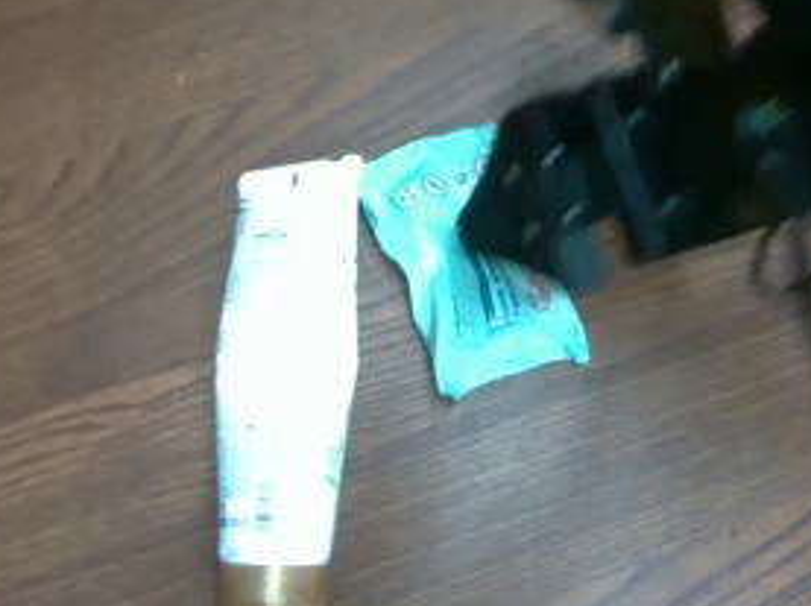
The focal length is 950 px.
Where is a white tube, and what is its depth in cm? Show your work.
Position in the image: (288, 317)
Edges: (217, 390), (352, 393)
Size in the image = √((352 - 217)² + (393 - 390)²) = 135 px
True size ≈ 6.2 cm
Distance = focal length × true size / size in the image = 950 × 6.2 / 135 = 43.6 cm
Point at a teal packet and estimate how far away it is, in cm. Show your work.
Position in the image: (496, 314)
Edges: (420, 142), (517, 371)
Size in the image = √((517 - 420)² + (371 - 142)²) = 249 px
True size ≈ 12.4 cm
Distance = focal length × true size / size in the image = 950 × 12.4 / 249 = 47.3 cm
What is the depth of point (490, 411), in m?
0.466
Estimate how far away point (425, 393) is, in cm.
46.9
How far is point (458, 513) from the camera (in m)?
0.453
